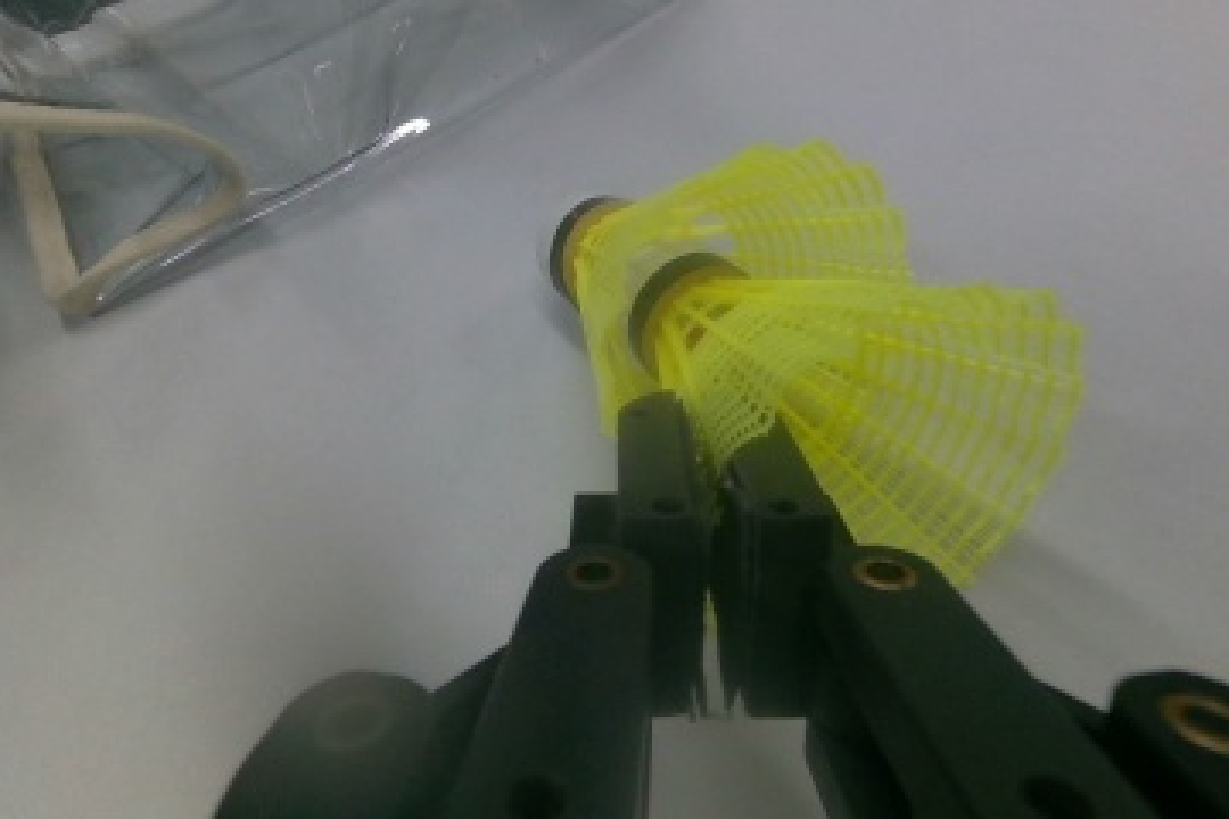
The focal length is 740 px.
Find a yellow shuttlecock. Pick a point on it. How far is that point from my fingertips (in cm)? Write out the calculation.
Where the fingertips would meet: at (686, 452), depth: about 11.2 cm
Yellow shuttlecock: at (916, 380), depth: about 13.5 cm
Ahead = object depth - fingertip depth = 13.5 - 11.2 = 2.3 cm
Right of the fingertips: about 4.4 cm
Down from the fingertips: about -1.2 cm
Total distance = sqrt(ahead^2 + right^2 + down^2) = sqrt(2.3^2 + 4.4^2 + (-1.2)^2) = 5.1 cm
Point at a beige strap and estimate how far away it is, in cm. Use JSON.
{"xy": [73, 284], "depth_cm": 22.1}
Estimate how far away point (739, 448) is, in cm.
9.1
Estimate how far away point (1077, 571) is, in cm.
12.3
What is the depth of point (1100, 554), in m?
0.12
